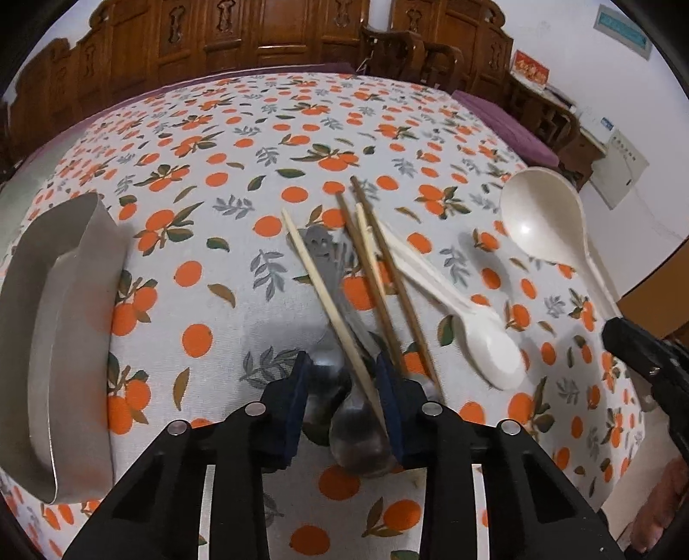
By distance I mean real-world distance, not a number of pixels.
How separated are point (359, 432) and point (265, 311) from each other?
0.09 meters

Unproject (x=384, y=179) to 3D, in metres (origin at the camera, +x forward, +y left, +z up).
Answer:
(0.233, -0.038, 0.107)

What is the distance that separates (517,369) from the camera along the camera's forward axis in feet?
0.45

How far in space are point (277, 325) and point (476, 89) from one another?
59.09 inches

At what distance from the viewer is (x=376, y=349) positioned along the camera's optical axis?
14.8cm

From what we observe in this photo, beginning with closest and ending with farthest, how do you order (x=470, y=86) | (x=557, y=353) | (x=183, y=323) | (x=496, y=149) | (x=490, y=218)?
1. (x=183, y=323)
2. (x=557, y=353)
3. (x=490, y=218)
4. (x=496, y=149)
5. (x=470, y=86)

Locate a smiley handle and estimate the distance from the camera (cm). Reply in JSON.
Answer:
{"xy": [320, 248], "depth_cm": 17.8}

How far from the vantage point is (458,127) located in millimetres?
354

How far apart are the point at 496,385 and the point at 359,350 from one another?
9.4 cm

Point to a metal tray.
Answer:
[65,302]

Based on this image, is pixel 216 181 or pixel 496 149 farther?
pixel 496 149

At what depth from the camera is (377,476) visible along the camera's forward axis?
0.11 metres

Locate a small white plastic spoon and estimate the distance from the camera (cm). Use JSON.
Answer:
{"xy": [489, 345], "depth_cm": 14.1}

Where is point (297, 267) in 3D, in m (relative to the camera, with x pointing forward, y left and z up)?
(0.172, 0.031, 0.017)

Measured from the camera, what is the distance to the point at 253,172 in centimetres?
21.4

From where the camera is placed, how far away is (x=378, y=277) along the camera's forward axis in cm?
16.6

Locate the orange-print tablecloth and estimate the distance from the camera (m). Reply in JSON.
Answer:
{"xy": [241, 142], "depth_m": 0.240}

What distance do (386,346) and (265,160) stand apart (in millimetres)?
203

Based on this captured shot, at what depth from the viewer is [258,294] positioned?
158 mm

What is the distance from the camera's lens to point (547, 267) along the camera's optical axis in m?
0.22

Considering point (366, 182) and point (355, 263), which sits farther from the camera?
point (366, 182)
